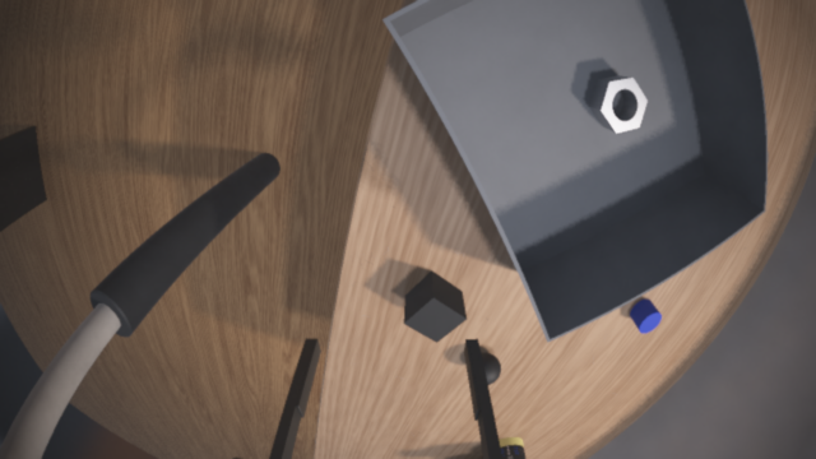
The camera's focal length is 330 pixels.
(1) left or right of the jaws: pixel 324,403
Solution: left
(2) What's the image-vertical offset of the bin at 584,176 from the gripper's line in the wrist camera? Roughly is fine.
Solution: up 5 centimeters
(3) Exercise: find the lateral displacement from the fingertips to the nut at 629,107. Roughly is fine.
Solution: right 18 centimeters
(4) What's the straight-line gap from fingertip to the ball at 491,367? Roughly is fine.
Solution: 21 centimeters
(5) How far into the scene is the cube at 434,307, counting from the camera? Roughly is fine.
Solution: 26 centimeters
